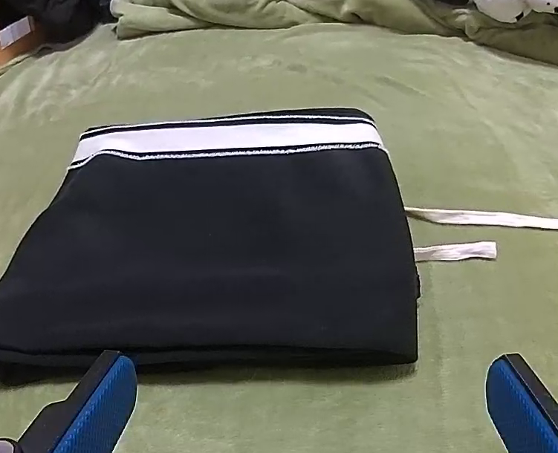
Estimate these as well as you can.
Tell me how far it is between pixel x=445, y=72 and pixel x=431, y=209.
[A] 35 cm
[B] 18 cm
[A]
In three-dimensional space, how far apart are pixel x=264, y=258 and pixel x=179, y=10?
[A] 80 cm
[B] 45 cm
[A]
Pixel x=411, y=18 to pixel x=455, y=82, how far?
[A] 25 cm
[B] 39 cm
[A]
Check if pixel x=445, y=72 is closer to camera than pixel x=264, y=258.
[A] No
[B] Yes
[A]
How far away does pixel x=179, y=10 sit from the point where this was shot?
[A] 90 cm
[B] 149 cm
[A]
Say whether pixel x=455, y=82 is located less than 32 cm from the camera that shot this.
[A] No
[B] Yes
[A]
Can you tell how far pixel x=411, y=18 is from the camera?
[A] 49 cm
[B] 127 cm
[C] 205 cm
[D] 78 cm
[D]
